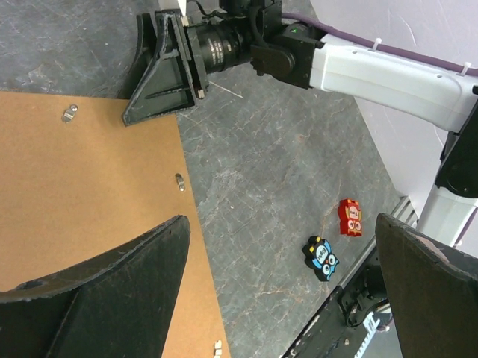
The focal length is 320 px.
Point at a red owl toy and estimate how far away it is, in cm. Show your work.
Position in the image: (349, 217)
Opposite edges: (349, 198), (350, 235)
Size in the image = √((350 − 349)² + (235 − 198)²) = 37 px
True size ≈ 7.3 cm
Distance from the camera = focal length × true size ÷ size in the image = 320 × 7.3 ÷ 37 = 63.1 cm
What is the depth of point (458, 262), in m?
0.088
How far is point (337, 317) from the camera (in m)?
0.560
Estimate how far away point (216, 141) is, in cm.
47.4
